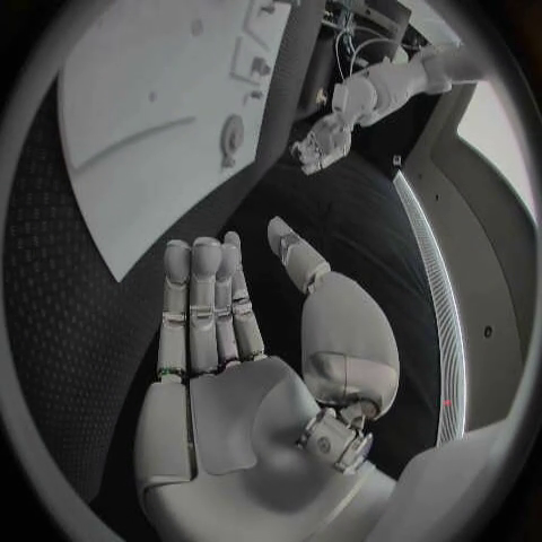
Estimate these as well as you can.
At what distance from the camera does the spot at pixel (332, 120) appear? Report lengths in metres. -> 0.288m.
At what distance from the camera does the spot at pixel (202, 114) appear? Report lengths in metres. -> 0.145m.
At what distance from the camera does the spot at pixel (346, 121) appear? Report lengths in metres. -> 0.269m.
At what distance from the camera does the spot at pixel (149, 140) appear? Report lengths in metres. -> 0.100m.
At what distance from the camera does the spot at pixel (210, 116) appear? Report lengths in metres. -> 0.160m.
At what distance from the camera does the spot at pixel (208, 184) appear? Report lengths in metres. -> 0.235m.
